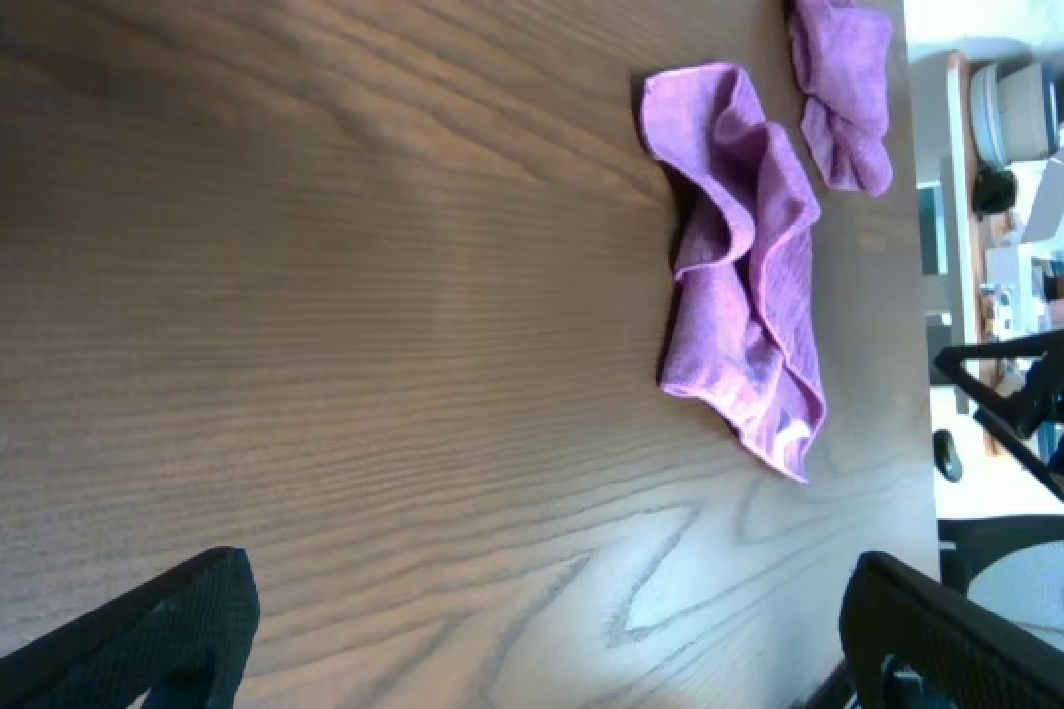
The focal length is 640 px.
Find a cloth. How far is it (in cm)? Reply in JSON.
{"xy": [741, 357], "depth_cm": 40.7}
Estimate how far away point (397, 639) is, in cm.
23.2
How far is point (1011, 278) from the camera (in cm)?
113.0
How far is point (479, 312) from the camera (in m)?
0.268
